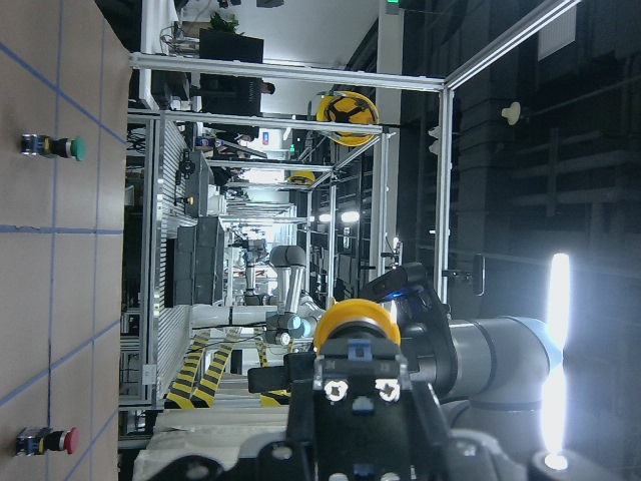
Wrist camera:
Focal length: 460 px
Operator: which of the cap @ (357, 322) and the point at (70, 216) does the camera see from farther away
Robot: the point at (70, 216)
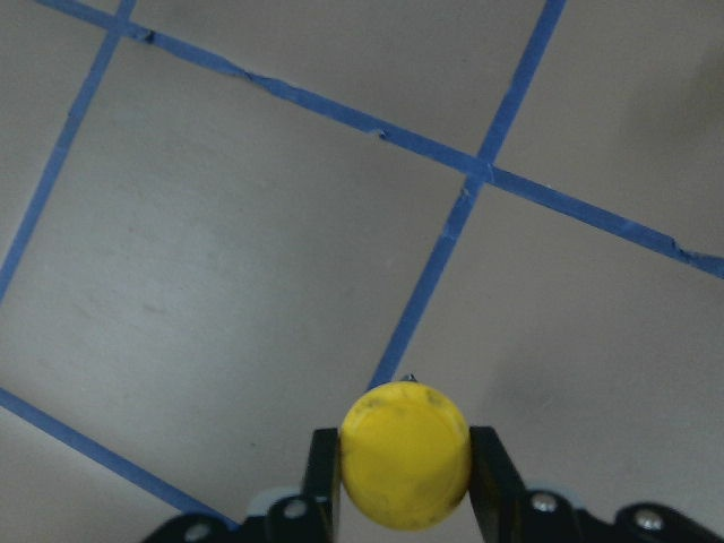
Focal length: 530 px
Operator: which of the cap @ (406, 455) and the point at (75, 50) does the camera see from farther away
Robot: the point at (75, 50)
